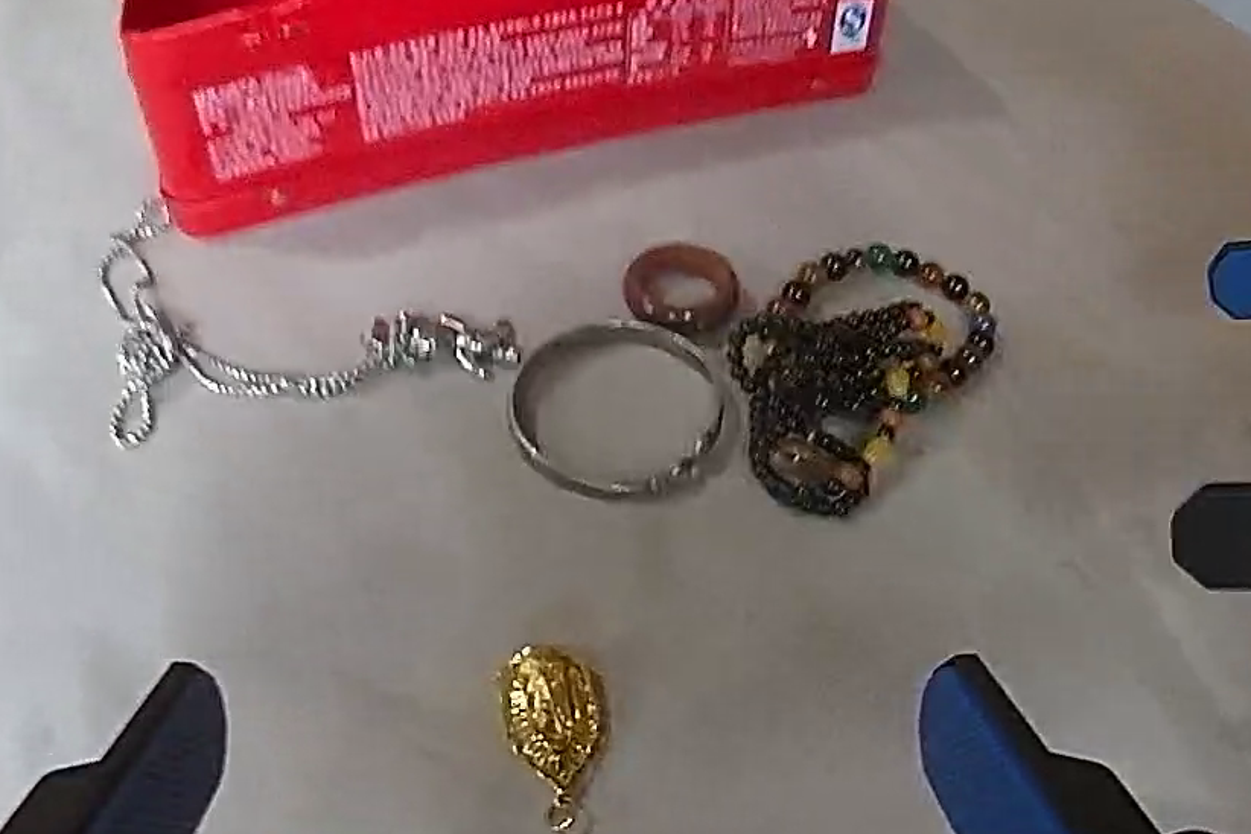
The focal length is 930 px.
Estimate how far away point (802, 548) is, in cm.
18.6
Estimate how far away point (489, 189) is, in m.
0.27
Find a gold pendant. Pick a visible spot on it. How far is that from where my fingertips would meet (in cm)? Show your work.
Where the fingertips would meet: pixel (571, 648), depth ≈ 13.1 cm
Gold pendant: pixel (551, 691), depth ≈ 15.9 cm
Forward = object depth - fingertip depth = 15.9 - 13.1 = 2.8 cm
Right of the fingertips ≈ -0.3 cm
Down from the fingertips ≈ 1.6 cm
Distance = √(forward² + right² + down²) = √(2.8² + (-0.3)² + 1.6²) = 3.2 cm
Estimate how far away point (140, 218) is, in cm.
25.7
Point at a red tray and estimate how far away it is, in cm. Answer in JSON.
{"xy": [340, 26], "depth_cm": 22.3}
